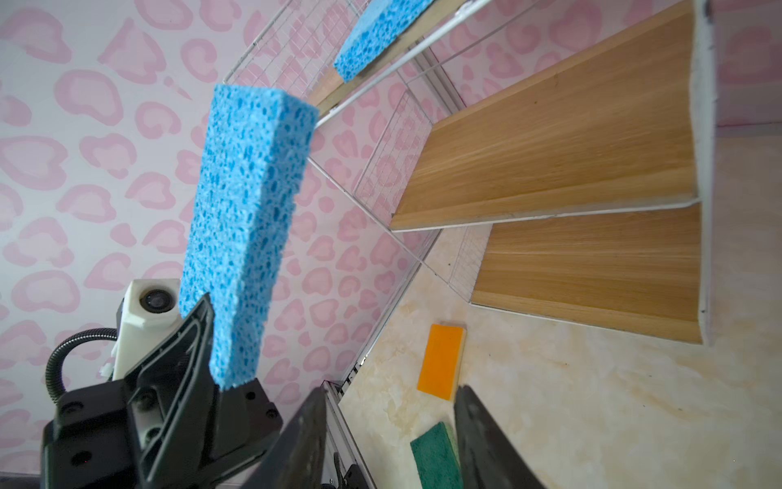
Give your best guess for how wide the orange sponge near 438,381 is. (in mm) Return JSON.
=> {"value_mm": 67}
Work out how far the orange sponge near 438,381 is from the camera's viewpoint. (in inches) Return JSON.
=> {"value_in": 18.8}
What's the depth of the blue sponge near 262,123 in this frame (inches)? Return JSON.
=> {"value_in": 4.1}
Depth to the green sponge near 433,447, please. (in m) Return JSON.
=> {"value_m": 0.426}
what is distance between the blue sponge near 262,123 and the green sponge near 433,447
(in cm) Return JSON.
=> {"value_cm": 48.1}
